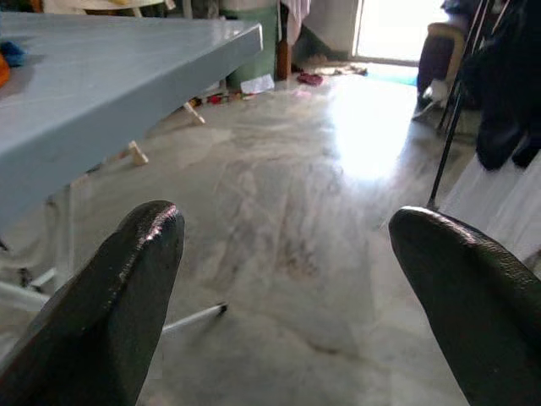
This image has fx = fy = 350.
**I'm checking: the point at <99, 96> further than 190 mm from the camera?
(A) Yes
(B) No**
(A) Yes

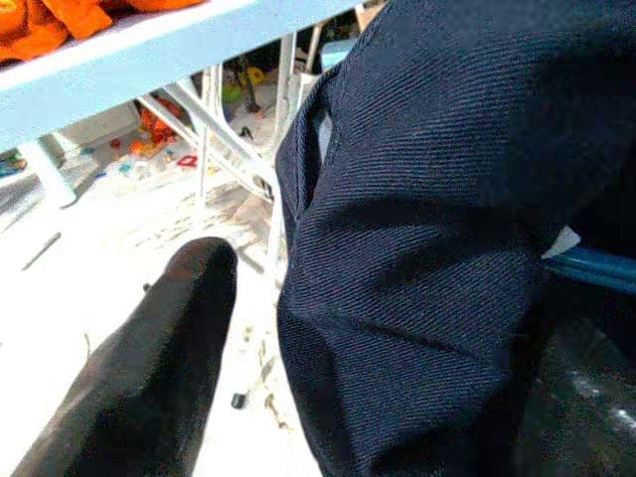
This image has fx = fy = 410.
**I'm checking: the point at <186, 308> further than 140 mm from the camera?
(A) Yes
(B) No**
(B) No

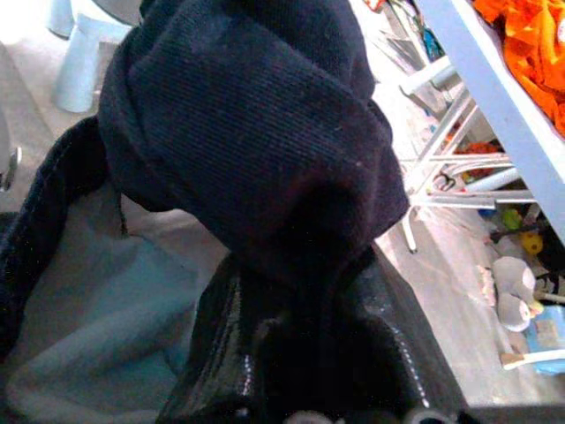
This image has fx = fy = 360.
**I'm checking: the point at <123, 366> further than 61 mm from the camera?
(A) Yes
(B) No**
(A) Yes

